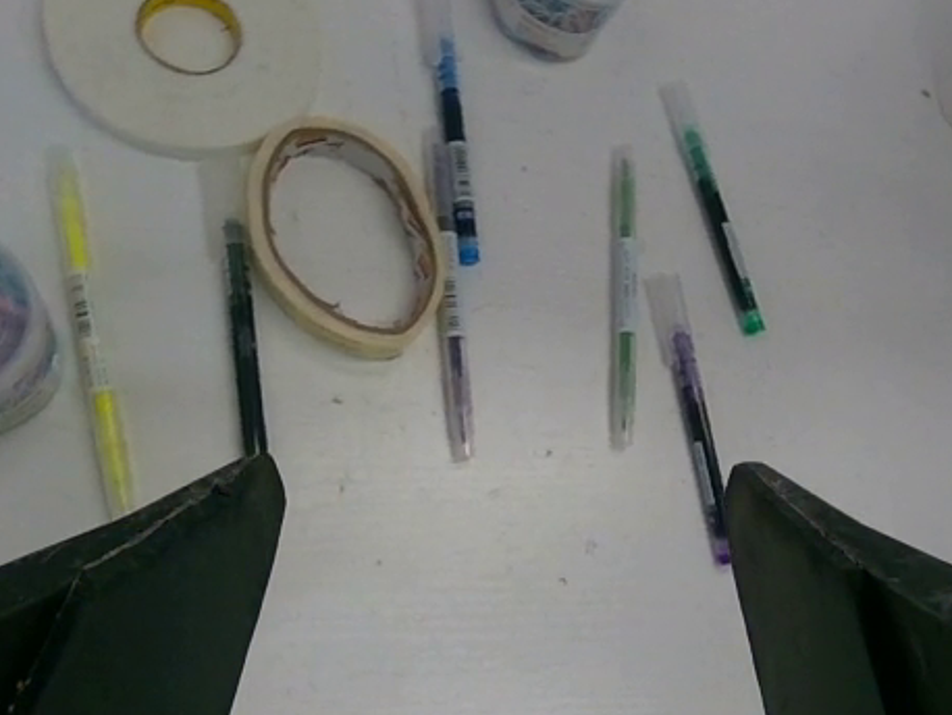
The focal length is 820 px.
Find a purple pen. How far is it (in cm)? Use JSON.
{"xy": [662, 289], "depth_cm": 40.3}
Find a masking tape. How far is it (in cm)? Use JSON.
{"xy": [306, 138], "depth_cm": 34.6}
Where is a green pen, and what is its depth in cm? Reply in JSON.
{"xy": [624, 181], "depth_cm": 40.9}
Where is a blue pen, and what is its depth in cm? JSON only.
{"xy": [431, 3], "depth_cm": 39.7}
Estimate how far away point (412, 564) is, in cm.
32.9
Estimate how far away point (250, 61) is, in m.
0.349
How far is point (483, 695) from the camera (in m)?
0.327
